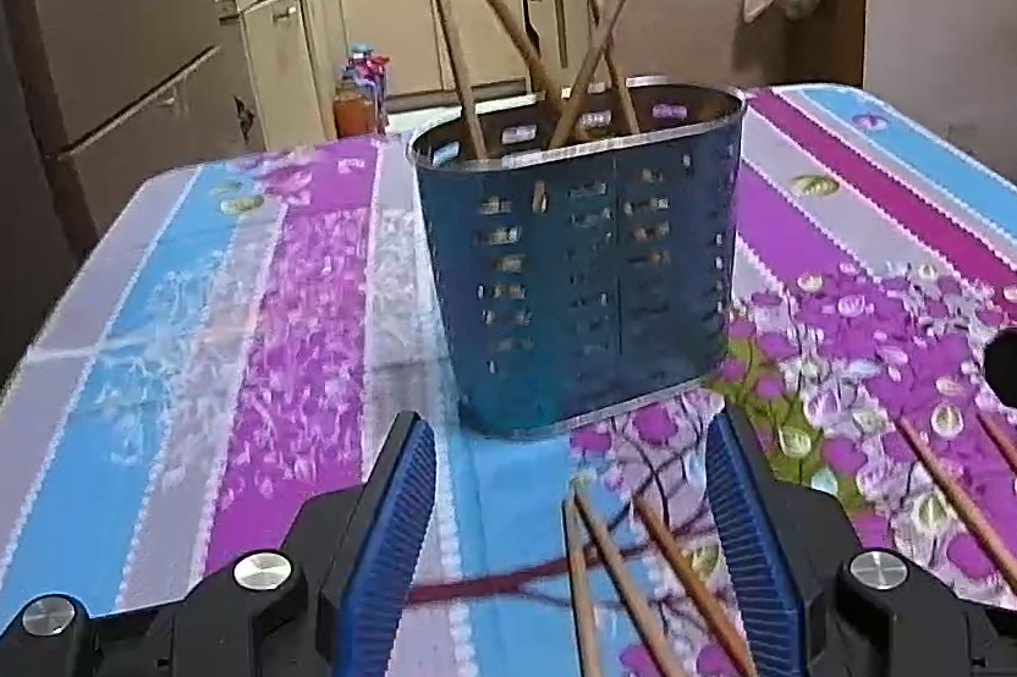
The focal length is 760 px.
Query: Would you say the blue perforated utensil holder is wider than 0.07 metres?
Result: Yes
Query: Which of the blue perforated utensil holder or the fridge is the shorter distance from the camera?
Result: The blue perforated utensil holder
